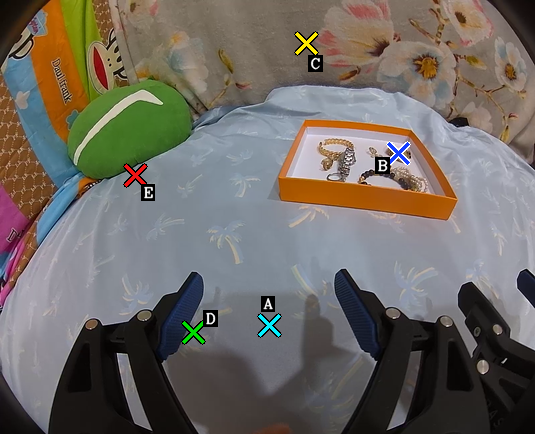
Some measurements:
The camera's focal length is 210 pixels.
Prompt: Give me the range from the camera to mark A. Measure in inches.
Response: around 5.1 inches

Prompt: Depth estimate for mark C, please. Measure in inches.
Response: around 12.5 inches

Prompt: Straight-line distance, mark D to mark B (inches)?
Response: around 13.3 inches

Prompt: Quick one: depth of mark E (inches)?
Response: around 13.7 inches

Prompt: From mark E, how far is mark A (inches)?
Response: around 15.0 inches

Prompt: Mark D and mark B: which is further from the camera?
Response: mark B

